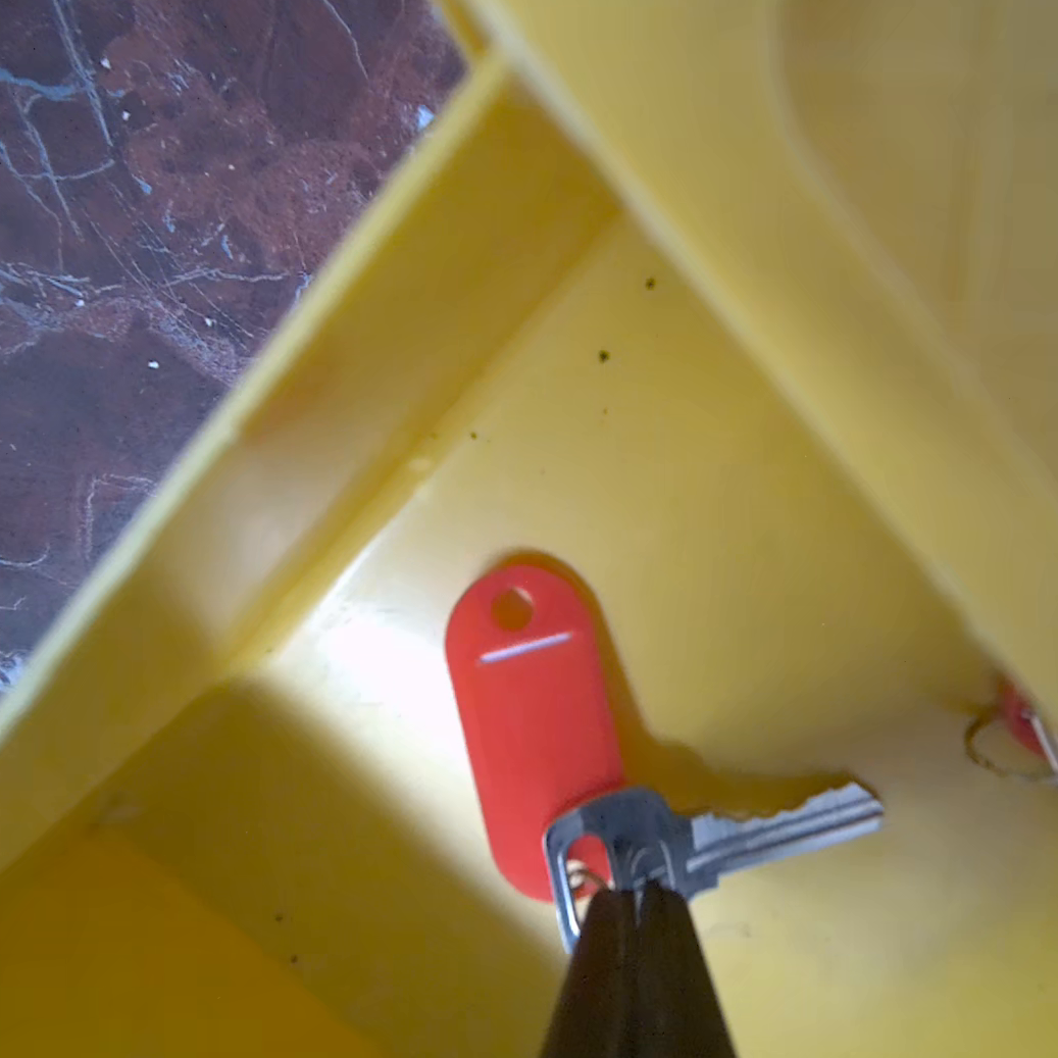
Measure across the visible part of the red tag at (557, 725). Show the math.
Actual span ≈ 2.4 cm
Edges: (467, 746), (610, 714)
Span in pixels = √((610 − 467)² + (746 − 714)²) = 147 px
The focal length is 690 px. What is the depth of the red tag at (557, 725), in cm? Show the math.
Distance from the camera = focal length × actual span / span in pixels = 690 × 2.4 / 147 = 11.3 cm
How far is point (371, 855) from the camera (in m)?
0.120
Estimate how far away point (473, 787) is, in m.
0.115
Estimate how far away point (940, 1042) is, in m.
0.123
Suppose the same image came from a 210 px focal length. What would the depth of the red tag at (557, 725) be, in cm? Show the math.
Distance from the camera = focal length × actual span / span in pixels = 210 × 2.4 / 147 = 3.4 cm
